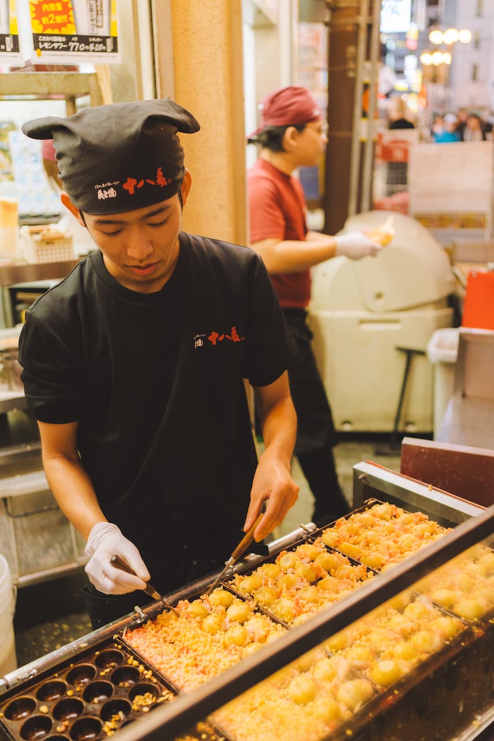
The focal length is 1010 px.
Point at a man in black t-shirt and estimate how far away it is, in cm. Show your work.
Pixel: (153, 366)
Edges: (123, 103), (179, 584)
Size in pixels = sqrt((179 - 123)**2 + (584 - 103)**2) = 484 px
Real size ~ 83.0 cm
Depth = focal length * real size / size in pixels = 1010 * 83.0 / 484 = 173.2 cm
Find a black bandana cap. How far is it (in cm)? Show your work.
Pixel: (118, 153)
Edges: (26, 135), (182, 150)
Size in pixels = sqrt((182 - 26)**2 + (150 - 135)**2) = 157 px
Real size ~ 23.8 cm
Depth = focal length * real size / size in pixels = 1010 * 23.8 / 157 = 153.1 cm
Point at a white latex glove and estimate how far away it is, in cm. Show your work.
Pixel: (103, 567)
Edges: (94, 525), (130, 591)
Size in pixels = sqrt((130 - 94)**2 + (591 - 525)**2) = 75 px
Real size ~ 11.9 cm
Depth = focal length * real size / size in pixels = 1010 * 11.9 / 75 = 160.3 cm
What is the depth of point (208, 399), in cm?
176.7
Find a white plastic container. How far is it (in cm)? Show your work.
Pixel: (443, 368)
Edges: (435, 438), (448, 327)
Size in pixels = sqrt((448 - 435)**2 + (438 - 327)**2) = 112 px
Real size ~ 38.4 cm
Depth = focal length * real size / size in pixels = 1010 * 38.4 / 112 = 346.3 cm
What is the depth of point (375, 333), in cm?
397.4
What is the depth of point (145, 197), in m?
1.544
